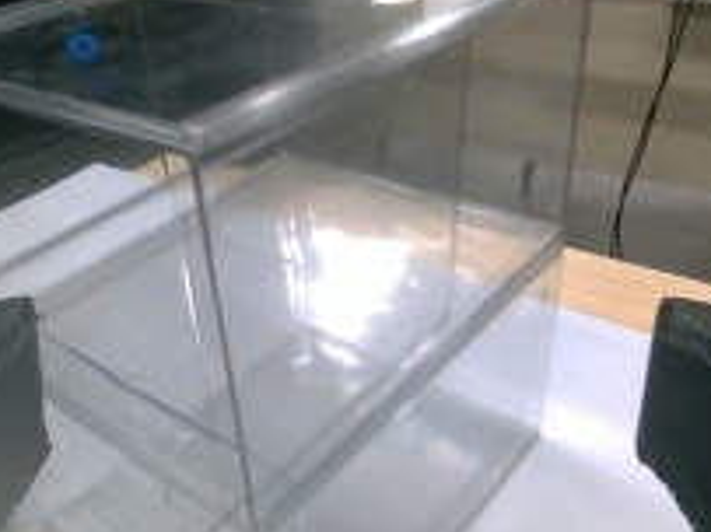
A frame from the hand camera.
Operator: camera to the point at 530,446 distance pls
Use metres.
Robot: The point at 530,446 sits about 0.365 metres away.
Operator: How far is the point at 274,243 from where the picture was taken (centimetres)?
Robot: It's about 16.5 centimetres away.
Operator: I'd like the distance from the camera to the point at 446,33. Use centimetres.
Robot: 20.3 centimetres from the camera.
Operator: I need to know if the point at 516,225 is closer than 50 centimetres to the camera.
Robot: Yep
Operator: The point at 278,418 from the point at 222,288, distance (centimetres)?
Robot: They're about 4.6 centimetres apart.
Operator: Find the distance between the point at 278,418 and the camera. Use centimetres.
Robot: 18.4 centimetres or so.
